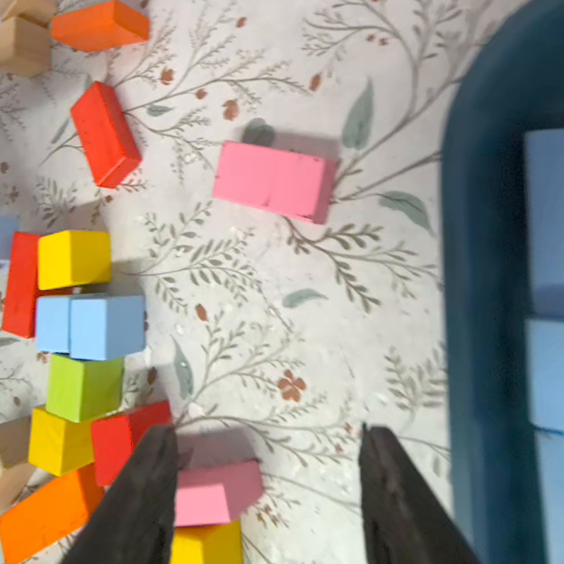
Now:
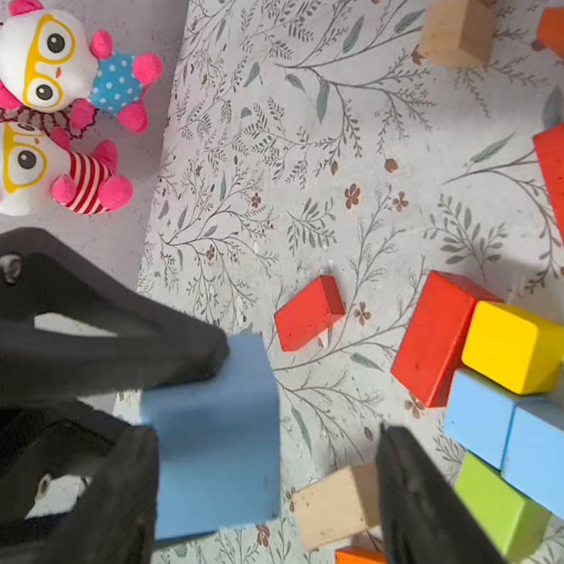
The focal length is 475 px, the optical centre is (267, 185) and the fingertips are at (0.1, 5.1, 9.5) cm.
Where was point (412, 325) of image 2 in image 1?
[10, 281]
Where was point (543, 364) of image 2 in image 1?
[89, 262]
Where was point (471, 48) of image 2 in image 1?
[31, 56]
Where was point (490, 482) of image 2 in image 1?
[63, 364]
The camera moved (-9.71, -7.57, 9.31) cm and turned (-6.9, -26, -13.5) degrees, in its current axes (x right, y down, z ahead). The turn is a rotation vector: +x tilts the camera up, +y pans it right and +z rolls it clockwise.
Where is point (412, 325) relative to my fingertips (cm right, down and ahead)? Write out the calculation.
Same point in image 1: (10, 281)
Lens distortion: small
Corrected for the turn = (10, 281) rotated by (6.9, 26, 13.5) degrees = (240, 183)
Parallax in x = 240 - 412 = -172 px
Pixels from centre = 240 - 267 = -27 px
Depth = (focal length * move right - pixels from centre * move ahead) / parallax = (475 * (-9.71) - (-27) * 9.31) / (-172) = (-4612.25 - (-251.37)) / (-172) = -4360.88 / (-172) = 25.4 cm
Right of the camera: about 7.7 cm
Down from the camera: about 7.0 cm
Offset = (right, down, depth) - fingertips = (7.7, 7.0, 25.4) - (0.1, 5.1, 9.5) = (7.6, 1.9, 15.9) cm
If I closed now, would that point be between the fingertips? no
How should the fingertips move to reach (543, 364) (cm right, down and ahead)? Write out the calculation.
Same point in image 1: (89, 262)
Lens distortion: small
Corrected for the turn = (89, 262) rotated by (6.9, 26, 13.5) degrees = (306, 185)
Parallax in x = 306 - 543 = -237 px
Pixels from centre = 306 - 267 = 39 px
Depth = (focal length * move right - pixels from centre * move ahead) / parallax = (475 * (-9.71) - 39 * 9.31) / (-237) = (-4612.25 - 363.09) / (-237) = -4975.34 / (-237) = 21.0 cm
Right of the camera: about 12.2 cm
Down from the camera: about 7.4 cm
Offset = (right, down, depth) - fingertips = (12.2, 7.4, 21.0) - (0.1, 5.1, 9.5) = (12.1, 2.3, 11.5) cm
If I closed now, would that point be between the fingertips? no
